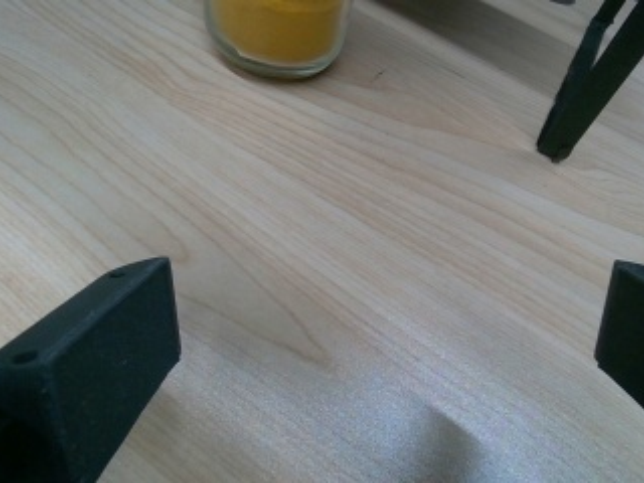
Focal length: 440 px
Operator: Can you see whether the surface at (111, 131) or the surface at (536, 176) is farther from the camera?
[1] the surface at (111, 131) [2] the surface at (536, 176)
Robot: [2] the surface at (536, 176)
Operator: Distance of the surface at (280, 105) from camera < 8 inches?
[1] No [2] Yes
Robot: [2] Yes
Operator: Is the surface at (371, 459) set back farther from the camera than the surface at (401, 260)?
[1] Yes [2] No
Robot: [2] No
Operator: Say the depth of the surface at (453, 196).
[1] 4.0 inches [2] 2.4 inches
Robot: [1] 4.0 inches
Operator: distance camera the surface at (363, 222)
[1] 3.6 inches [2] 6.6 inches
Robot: [1] 3.6 inches
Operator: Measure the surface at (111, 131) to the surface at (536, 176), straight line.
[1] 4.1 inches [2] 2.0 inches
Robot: [1] 4.1 inches
